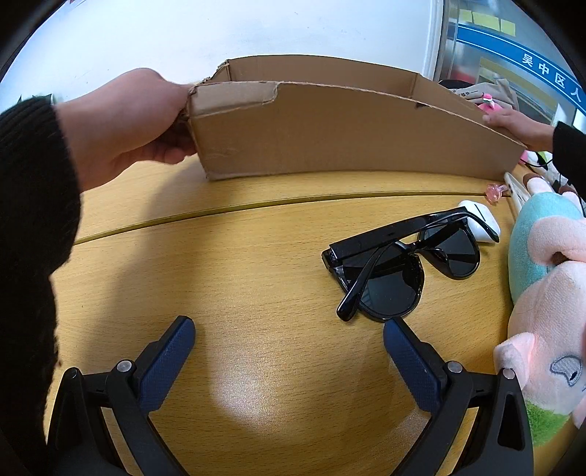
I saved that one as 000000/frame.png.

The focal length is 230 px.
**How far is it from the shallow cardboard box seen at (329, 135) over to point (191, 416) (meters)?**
0.209 metres

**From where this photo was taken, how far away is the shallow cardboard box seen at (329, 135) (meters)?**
0.157 metres

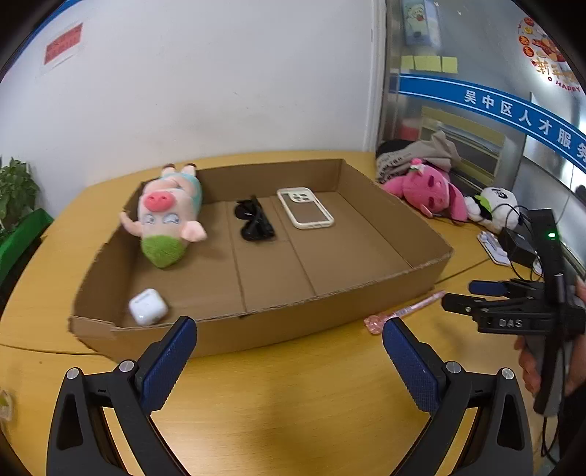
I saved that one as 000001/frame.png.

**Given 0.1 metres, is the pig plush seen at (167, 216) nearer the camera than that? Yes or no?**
no

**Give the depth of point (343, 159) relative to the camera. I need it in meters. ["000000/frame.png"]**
0.184 metres

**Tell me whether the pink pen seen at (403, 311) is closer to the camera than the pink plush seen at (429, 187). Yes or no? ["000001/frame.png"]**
yes

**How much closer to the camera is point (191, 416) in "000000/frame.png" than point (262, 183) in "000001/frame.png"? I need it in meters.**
0.374 metres

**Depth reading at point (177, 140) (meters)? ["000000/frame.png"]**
0.144 metres

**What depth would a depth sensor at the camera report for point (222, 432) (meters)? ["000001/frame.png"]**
0.145 metres

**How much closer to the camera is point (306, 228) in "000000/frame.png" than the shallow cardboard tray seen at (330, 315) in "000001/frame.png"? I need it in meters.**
0.045 metres

